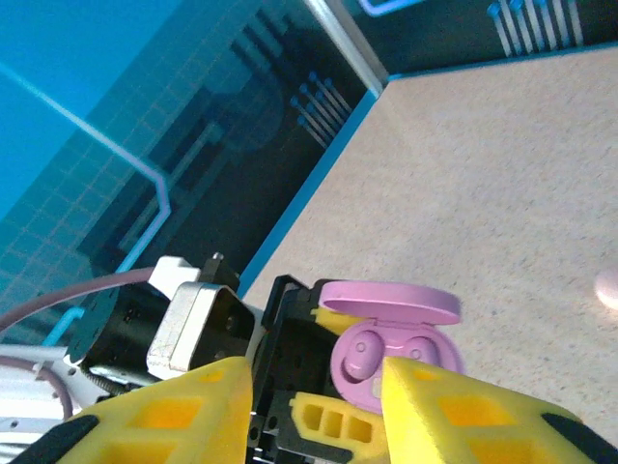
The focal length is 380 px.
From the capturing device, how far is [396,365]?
8.2cm

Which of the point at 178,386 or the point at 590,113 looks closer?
the point at 178,386

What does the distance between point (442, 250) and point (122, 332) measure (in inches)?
16.73

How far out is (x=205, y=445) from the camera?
2.29 inches

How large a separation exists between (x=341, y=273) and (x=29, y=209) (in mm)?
519

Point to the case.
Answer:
(397, 353)

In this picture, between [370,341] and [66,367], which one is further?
[66,367]

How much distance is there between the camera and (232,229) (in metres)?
0.816

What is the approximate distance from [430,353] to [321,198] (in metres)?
0.651

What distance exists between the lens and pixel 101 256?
68.3 cm

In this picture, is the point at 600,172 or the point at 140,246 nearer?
the point at 600,172

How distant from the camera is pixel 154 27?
65.1 cm

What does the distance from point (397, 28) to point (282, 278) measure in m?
0.724

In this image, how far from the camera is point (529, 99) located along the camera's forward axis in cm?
57.5

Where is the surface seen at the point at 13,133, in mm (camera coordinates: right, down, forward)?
(-458, -157, 576)

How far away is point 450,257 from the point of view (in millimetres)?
512

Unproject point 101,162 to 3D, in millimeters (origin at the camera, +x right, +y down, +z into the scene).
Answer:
(-362, -127, 652)

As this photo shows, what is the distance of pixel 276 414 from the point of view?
0.598 feet
